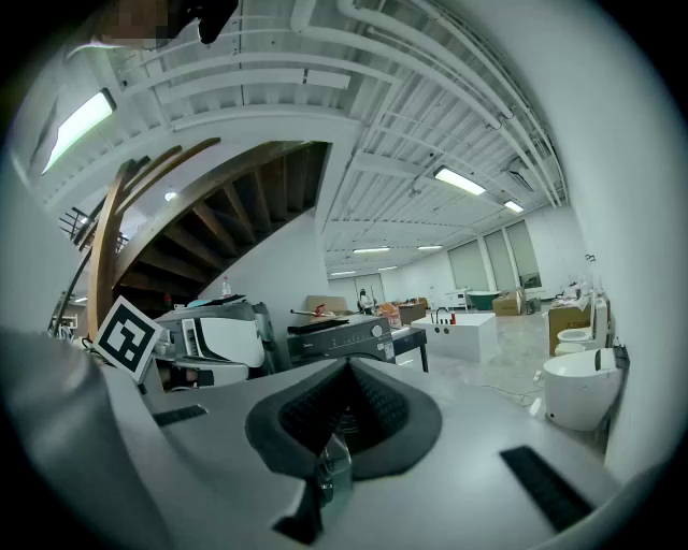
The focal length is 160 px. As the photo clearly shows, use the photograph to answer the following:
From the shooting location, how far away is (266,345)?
1450 millimetres

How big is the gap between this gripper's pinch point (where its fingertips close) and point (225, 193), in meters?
1.585

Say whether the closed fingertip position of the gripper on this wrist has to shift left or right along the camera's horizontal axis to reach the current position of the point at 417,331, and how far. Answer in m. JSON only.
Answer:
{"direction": "right", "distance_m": 0.744}

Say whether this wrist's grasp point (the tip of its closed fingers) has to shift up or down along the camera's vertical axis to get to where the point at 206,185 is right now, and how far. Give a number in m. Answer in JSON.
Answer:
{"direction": "up", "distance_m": 0.755}

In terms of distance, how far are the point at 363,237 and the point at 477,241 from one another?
4.680m

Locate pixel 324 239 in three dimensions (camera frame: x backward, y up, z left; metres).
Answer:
(-4.258, 1.009, 0.580)

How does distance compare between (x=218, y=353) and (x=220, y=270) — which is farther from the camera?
(x=220, y=270)

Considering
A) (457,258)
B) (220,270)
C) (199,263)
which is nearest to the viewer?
(199,263)

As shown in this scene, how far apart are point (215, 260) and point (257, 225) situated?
71.1 cm

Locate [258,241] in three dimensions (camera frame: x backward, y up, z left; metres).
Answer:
(-2.155, 0.514, 1.262)

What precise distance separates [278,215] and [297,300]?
1260mm

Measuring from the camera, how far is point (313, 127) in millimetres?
1080

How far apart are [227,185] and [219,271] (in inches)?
53.10

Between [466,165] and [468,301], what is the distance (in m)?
5.458

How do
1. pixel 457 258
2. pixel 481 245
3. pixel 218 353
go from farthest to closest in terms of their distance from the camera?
pixel 457 258 → pixel 481 245 → pixel 218 353

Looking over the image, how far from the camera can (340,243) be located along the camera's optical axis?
475.0 cm

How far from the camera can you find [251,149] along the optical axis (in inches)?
41.43

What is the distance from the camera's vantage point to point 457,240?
18.689ft

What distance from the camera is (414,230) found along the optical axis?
4.504 metres

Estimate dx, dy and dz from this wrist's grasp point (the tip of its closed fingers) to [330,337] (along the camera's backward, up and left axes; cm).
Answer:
(-73.8, -27.9, 7.5)

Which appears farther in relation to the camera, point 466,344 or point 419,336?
point 466,344

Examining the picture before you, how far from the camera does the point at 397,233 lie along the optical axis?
15.323ft

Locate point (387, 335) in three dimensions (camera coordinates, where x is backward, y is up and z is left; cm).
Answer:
(-95.9, -36.8, -26.0)

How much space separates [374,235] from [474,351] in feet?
12.199

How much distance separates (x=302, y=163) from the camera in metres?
1.503

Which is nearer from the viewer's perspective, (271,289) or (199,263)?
(199,263)

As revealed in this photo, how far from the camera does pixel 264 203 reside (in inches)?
63.68
